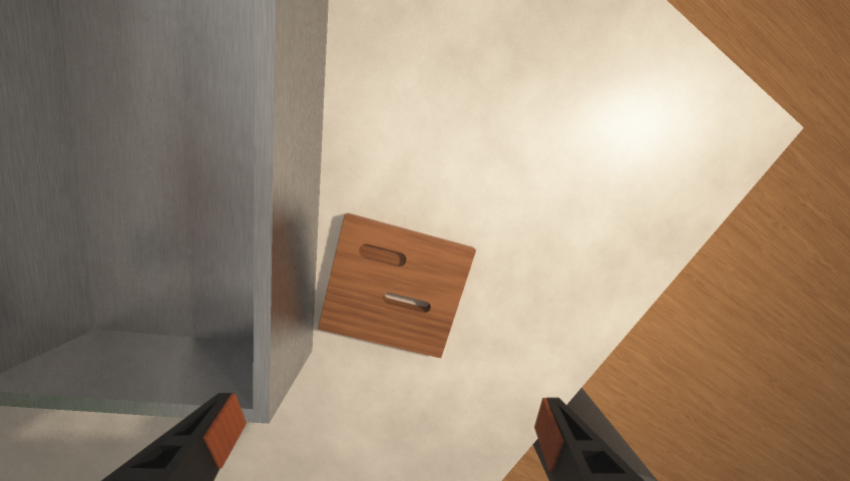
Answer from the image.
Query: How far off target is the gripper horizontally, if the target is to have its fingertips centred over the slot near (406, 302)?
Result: 1.0 cm
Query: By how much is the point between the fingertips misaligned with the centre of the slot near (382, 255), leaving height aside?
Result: 3.0 cm
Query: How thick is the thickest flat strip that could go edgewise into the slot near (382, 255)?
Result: 1.1 cm
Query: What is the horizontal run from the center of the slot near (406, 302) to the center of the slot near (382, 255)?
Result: 4.0 cm
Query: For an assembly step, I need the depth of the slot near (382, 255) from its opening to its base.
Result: 0.5 cm
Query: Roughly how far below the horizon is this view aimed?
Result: 78 deg
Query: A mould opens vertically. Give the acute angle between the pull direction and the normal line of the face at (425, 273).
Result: 0 deg
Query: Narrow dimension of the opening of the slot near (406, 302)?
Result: 0.9 cm
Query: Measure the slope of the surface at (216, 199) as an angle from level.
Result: 0 deg
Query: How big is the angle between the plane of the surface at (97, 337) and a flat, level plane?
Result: 90 deg
